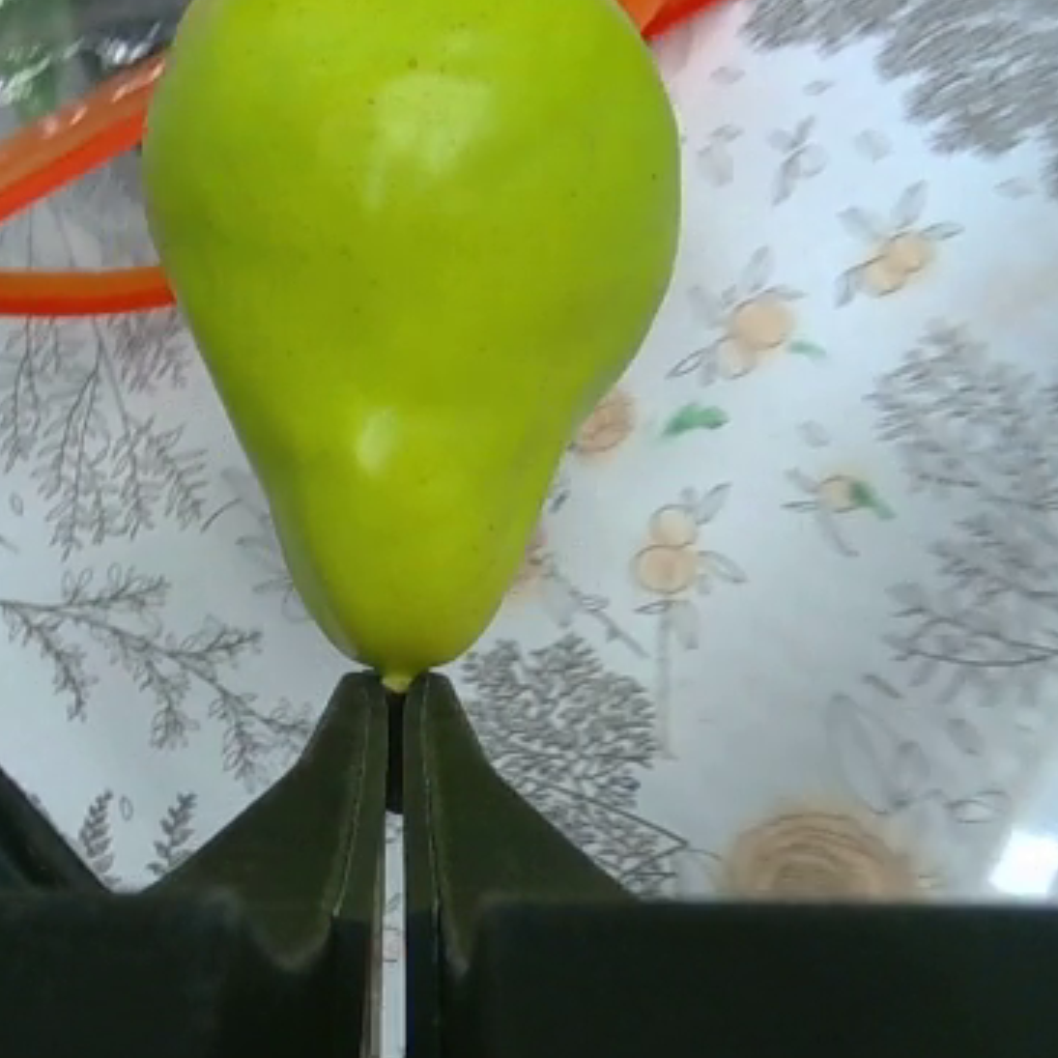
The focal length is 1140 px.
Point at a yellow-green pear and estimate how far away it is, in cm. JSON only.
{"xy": [410, 256], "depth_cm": 12.7}
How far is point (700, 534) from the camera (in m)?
0.25
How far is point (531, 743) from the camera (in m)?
0.25
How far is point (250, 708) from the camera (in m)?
0.26
